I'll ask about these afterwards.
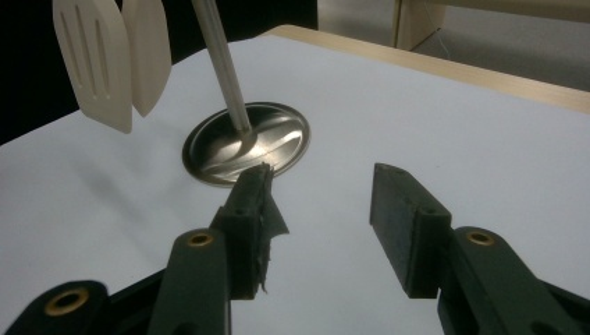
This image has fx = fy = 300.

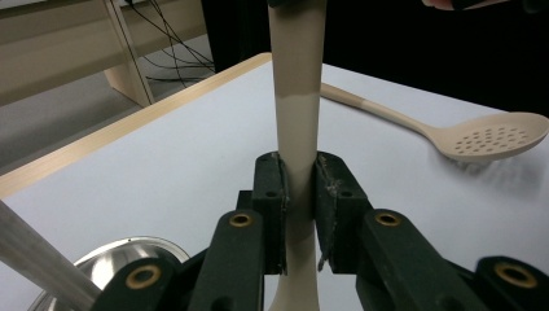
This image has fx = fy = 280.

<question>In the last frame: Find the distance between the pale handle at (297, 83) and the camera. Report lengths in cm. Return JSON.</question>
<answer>{"estimate_cm": 7.7}</answer>
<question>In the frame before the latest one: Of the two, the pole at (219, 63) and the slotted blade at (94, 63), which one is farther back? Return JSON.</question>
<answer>{"estimate": "pole"}</answer>
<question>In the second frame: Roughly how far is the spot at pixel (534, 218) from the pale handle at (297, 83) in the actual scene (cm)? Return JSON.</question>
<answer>{"estimate_cm": 31.6}</answer>
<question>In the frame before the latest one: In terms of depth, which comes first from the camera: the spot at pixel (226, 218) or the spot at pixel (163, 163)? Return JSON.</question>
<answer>{"estimate": "spot at pixel (226, 218)"}</answer>
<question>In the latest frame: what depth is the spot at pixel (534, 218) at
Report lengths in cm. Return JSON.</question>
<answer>{"estimate_cm": 26.4}</answer>
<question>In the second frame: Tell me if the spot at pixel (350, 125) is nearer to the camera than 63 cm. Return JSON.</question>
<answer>{"estimate": true}</answer>
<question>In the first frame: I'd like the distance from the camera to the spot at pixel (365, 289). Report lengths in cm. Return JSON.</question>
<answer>{"estimate_cm": 21.2}</answer>
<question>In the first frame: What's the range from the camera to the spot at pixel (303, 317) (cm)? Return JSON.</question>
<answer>{"estimate_cm": 20.4}</answer>
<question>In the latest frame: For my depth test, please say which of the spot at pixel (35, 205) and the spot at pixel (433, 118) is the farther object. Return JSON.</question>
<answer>{"estimate": "spot at pixel (433, 118)"}</answer>
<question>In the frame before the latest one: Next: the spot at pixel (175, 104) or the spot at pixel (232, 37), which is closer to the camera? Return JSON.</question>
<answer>{"estimate": "spot at pixel (175, 104)"}</answer>
